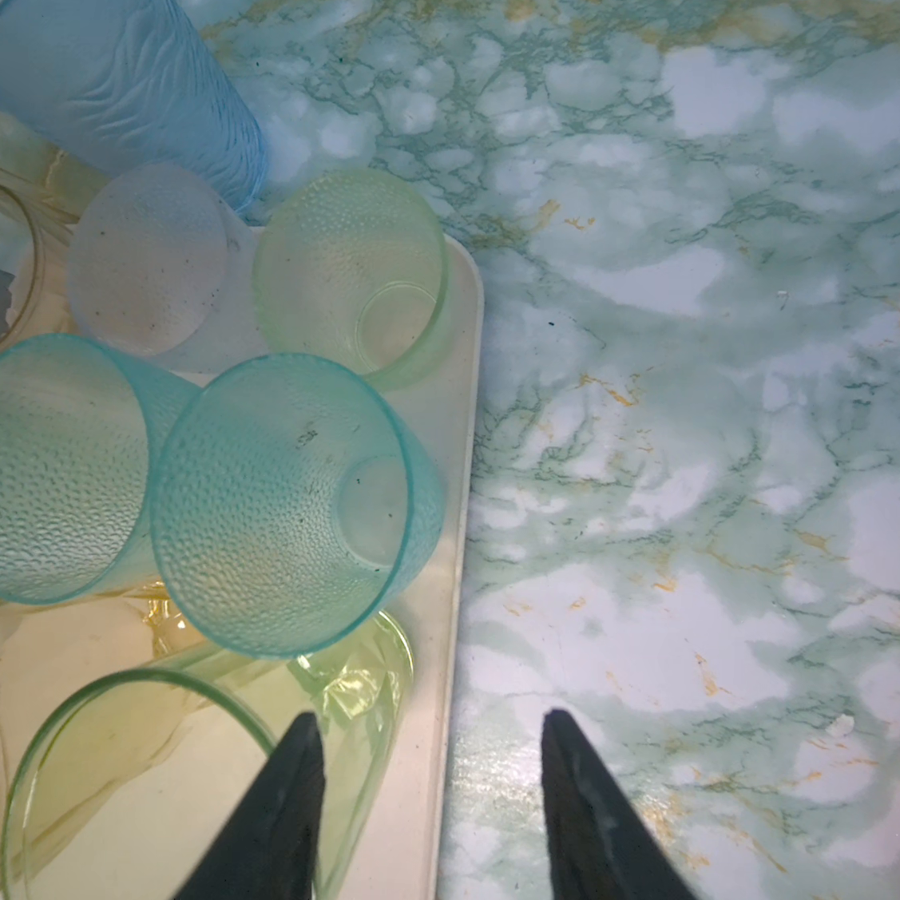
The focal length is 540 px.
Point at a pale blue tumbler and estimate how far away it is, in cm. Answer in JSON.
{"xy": [75, 46], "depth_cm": 17.5}
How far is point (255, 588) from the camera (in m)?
0.150
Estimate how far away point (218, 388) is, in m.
0.157
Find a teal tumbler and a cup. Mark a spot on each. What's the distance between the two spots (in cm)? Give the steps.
Teal tumbler: pixel (69, 410), depth ≈ 16.9 cm
Cup: pixel (351, 263), depth ≈ 19.0 cm
Difference in the image plane ≈ 9.9 cm
Depth difference = 19.0 - 16.9 = 2.1 cm
Distance = √(difference in the image plane² + depth difference²) = √(9.9² + 2.1²) = 10.1 cm
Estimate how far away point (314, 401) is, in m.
0.152
